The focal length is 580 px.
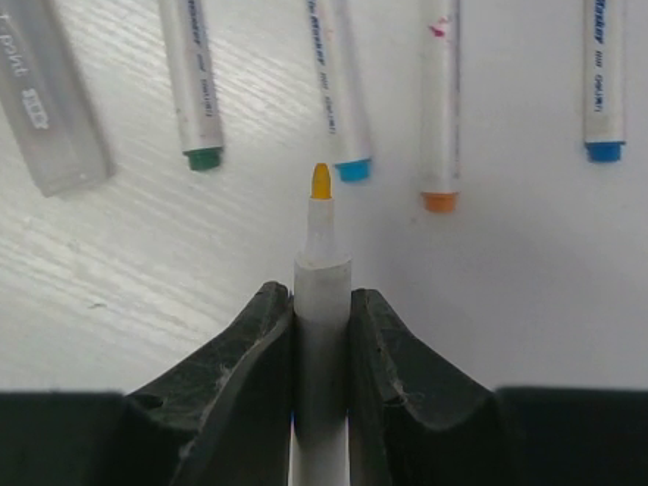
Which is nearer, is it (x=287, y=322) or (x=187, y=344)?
(x=287, y=322)

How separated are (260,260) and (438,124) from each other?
7.7 centimetres

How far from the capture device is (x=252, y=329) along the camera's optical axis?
10.8 centimetres

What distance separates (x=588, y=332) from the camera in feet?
0.693

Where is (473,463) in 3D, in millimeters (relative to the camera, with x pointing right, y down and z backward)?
(9, 14, -36)

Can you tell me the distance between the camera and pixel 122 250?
20.2 cm

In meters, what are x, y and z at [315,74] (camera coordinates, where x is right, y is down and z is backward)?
(-0.003, -0.057, -0.194)

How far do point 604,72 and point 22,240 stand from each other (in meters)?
0.207

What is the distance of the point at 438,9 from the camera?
7.29 inches

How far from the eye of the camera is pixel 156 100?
194 mm

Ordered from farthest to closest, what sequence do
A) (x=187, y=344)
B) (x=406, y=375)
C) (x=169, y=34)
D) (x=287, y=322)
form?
(x=187, y=344) > (x=169, y=34) > (x=287, y=322) > (x=406, y=375)

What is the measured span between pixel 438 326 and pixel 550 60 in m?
0.101

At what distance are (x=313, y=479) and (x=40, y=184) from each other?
0.130 meters

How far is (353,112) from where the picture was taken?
18.9cm

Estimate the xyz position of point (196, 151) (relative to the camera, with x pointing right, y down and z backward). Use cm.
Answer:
(-4.2, -3.0, -18.9)

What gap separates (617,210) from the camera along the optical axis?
0.204 meters

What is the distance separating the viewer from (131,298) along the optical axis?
0.205m

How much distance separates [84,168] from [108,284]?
0.042m

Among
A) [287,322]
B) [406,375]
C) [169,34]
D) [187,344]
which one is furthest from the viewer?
[187,344]

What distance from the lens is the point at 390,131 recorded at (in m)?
0.197

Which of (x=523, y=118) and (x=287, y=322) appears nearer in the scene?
(x=287, y=322)

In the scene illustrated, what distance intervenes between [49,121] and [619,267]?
20.2 cm
